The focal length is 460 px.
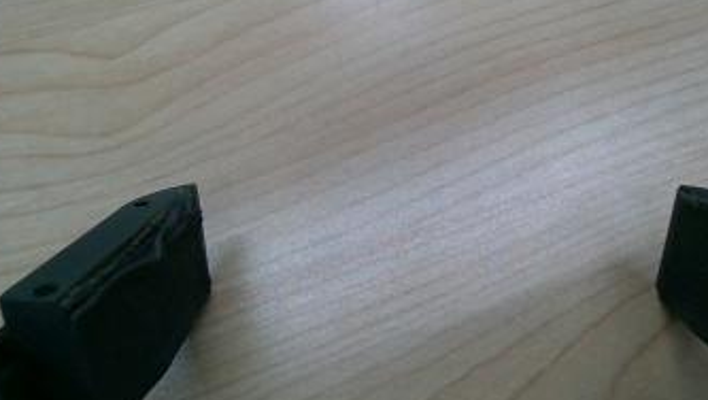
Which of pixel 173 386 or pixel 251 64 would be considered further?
pixel 251 64

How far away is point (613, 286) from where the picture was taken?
3.61 inches

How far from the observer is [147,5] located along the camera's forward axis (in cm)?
13.3

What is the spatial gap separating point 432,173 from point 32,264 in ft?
0.294

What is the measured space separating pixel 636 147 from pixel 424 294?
0.061 meters

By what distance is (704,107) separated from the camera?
106mm

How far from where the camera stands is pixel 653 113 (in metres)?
0.107

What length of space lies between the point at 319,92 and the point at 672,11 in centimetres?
9.9

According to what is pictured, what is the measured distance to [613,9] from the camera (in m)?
0.121

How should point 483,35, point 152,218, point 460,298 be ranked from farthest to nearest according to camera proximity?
point 483,35, point 460,298, point 152,218

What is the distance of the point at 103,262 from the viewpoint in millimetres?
62

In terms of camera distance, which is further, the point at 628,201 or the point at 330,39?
the point at 330,39

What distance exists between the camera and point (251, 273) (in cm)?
9.9

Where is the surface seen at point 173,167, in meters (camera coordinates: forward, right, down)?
(0.111, -0.042, -0.008)

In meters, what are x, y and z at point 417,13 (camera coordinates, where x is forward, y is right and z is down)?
(0.125, 0.018, -0.051)

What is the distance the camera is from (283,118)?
0.375ft

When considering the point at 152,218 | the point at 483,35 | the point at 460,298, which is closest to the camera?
the point at 152,218

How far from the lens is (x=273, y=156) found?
110 millimetres

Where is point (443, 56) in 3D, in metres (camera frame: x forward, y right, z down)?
(0.118, 0.023, -0.037)

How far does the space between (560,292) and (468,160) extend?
3.5 cm

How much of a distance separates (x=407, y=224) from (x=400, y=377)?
0.103ft

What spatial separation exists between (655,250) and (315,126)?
0.266 ft

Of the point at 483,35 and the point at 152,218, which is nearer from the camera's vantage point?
the point at 152,218
